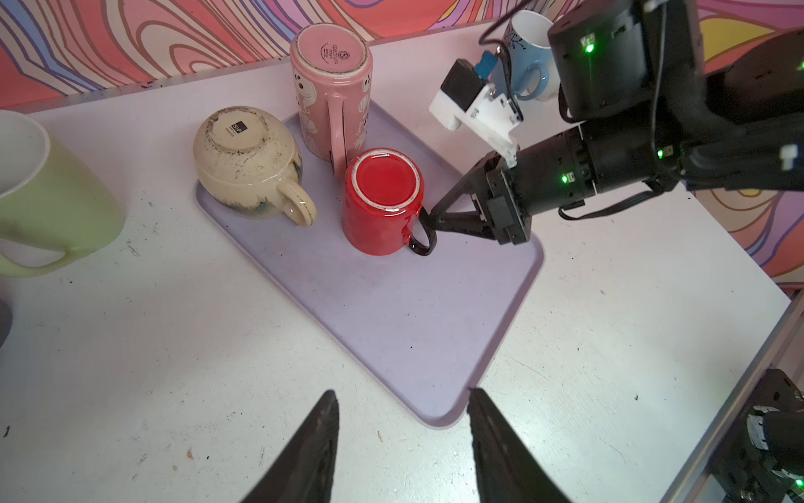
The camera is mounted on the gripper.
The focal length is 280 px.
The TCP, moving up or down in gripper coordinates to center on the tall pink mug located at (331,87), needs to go 95 millimetres up.
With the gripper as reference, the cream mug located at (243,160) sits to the left.
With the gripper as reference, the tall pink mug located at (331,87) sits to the left.
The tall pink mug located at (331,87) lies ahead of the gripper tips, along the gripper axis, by 261 millimetres.
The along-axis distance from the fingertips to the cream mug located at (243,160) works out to 206 millimetres.
